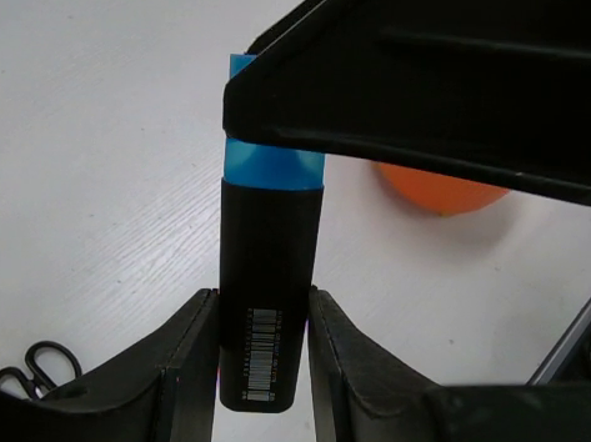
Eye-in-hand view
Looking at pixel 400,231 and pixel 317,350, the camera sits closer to pixel 317,350.
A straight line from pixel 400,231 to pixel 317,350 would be 0.37 meters long.
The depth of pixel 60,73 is 0.46 meters.
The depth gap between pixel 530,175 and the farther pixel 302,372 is 0.30 meters.
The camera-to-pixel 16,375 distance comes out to 0.35 meters.
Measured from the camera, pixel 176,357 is 0.09 meters away.
